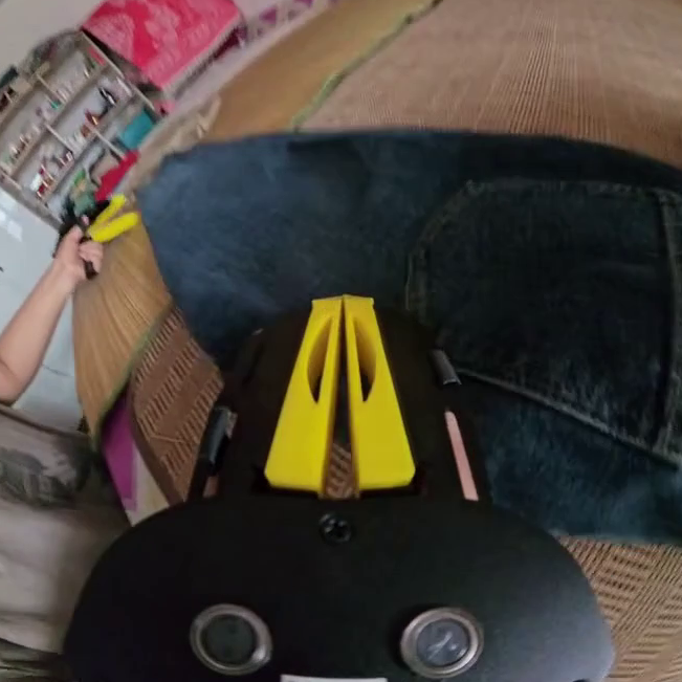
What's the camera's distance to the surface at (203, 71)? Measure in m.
Roughly 2.034 metres
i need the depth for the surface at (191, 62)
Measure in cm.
Roughly 186.4 centimetres
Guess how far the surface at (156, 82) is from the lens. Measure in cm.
Roughly 181.6 centimetres
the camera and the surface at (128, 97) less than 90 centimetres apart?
No
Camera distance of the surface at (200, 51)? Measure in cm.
Roughly 183.6 centimetres
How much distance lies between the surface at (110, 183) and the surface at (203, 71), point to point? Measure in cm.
Roughly 162.3 centimetres
